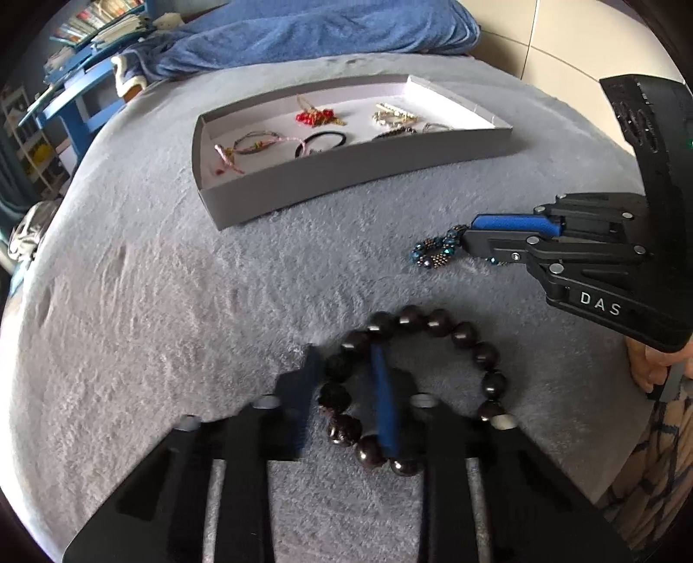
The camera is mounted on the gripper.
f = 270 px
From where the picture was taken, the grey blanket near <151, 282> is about 146mm away.
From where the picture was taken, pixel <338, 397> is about 104mm away.
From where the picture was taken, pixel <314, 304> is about 137mm away.
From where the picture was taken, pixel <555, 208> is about 123mm away.
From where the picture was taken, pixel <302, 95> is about 266mm away.
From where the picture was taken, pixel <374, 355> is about 113mm away.
